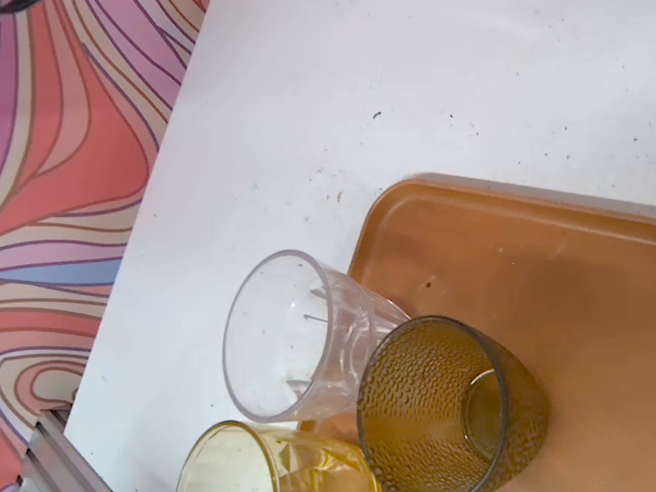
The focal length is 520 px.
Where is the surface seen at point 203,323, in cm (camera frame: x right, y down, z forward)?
(-10.5, 6.5, 47.9)

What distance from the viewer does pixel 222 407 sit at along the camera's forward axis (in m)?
0.431

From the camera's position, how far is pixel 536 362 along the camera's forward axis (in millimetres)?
259

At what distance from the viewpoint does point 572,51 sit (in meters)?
0.294

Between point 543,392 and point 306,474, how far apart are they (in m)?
0.124

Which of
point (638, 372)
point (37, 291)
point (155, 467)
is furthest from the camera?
point (37, 291)

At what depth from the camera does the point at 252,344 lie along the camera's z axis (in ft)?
1.001

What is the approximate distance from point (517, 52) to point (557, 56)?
0.030 m

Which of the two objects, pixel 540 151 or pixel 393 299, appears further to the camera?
pixel 393 299

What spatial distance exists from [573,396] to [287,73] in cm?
36.8

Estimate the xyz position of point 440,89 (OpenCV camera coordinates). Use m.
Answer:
(0.081, -0.102, 0.358)

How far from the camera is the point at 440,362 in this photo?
0.255 m

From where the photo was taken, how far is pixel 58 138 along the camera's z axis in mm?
621

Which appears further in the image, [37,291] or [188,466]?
[37,291]

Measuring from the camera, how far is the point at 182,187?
0.565 metres

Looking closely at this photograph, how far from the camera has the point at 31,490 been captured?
607 millimetres

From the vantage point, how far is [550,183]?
0.931 ft

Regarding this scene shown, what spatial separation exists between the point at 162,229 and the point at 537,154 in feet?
1.323

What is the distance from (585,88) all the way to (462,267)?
0.121m

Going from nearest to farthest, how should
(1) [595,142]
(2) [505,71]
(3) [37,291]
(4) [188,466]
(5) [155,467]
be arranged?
(1) [595,142] < (4) [188,466] < (2) [505,71] < (5) [155,467] < (3) [37,291]

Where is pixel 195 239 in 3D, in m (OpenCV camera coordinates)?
(-0.121, -0.004, 0.522)

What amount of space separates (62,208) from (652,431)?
24.31 inches

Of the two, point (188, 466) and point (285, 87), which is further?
point (285, 87)
